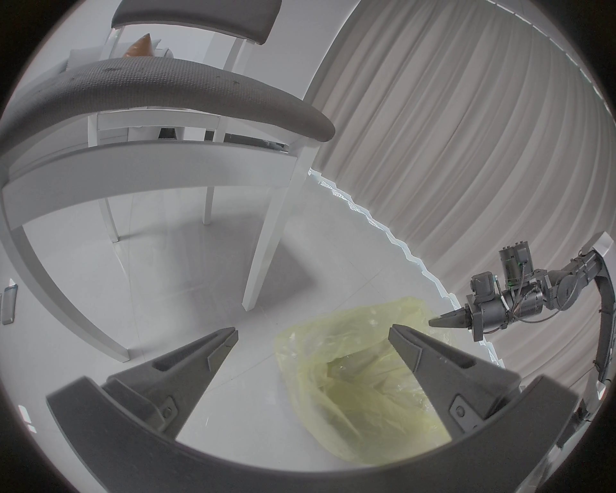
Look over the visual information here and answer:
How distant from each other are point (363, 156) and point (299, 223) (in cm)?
95.6

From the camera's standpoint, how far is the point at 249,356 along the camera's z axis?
13.17 inches

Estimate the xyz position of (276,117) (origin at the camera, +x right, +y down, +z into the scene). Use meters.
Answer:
(-0.027, -0.106, 0.112)

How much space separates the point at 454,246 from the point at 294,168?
1.26 m

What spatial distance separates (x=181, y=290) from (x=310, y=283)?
40.8 centimetres

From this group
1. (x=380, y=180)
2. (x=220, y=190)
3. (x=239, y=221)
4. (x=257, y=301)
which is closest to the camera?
(x=257, y=301)

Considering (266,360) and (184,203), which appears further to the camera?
(184,203)

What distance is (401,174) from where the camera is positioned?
43.65 inches

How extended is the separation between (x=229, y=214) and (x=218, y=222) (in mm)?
77

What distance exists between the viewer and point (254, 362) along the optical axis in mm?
330

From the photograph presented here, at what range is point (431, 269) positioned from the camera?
3.524ft

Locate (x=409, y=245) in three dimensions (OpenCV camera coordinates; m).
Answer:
(0.788, -0.020, 1.191)

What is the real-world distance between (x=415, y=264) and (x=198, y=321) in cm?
134.5

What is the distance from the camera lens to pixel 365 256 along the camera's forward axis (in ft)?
2.88

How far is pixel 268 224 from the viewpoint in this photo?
25.1 cm

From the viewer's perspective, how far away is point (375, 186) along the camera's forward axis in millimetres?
1289

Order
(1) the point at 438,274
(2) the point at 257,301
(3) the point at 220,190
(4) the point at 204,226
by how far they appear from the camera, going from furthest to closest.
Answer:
(1) the point at 438,274, (3) the point at 220,190, (4) the point at 204,226, (2) the point at 257,301

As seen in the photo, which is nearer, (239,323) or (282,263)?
(239,323)

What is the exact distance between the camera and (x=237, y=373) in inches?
11.64

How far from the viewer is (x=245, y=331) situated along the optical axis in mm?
375

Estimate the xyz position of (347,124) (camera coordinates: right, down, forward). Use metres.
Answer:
(0.350, -1.138, 1.290)

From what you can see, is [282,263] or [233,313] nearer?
[233,313]

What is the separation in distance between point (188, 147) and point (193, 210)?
0.62 metres
